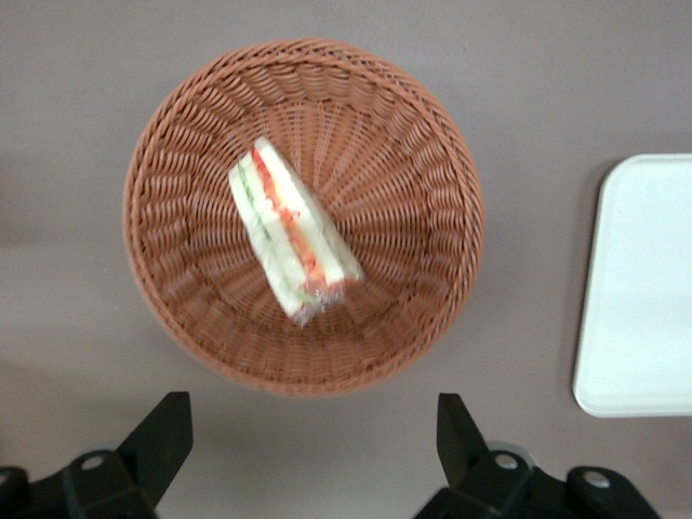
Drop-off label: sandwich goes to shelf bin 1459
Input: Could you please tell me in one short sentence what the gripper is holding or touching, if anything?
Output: The gripper isn't holding or touching anything.
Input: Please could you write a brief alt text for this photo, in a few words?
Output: Wrapped sandwich in a round wicker basket
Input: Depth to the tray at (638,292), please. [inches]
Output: 16.2
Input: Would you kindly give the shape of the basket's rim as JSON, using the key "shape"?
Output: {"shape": "round"}
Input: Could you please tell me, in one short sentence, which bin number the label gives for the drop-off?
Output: The label gives bin number 1459.
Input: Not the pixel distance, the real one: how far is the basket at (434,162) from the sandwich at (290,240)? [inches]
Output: 5.5
